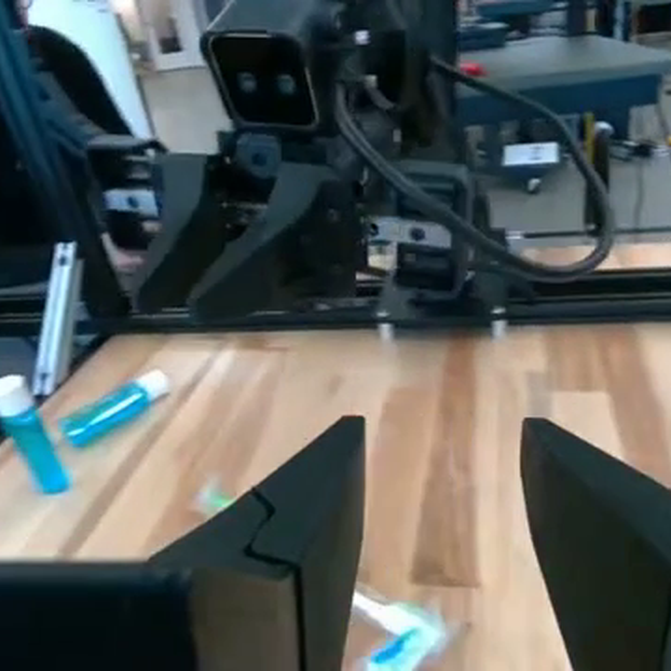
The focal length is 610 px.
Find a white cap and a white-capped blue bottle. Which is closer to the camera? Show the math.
White cap: at (10, 397), depth ~ 40.9 cm
White-capped blue bottle: at (118, 409), depth ~ 50.4 cm
Compare the depths: 40.9 < 50.4
Closer to the camera: white cap
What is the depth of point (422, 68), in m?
0.36
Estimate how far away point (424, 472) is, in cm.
41.8
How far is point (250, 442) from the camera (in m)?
0.47
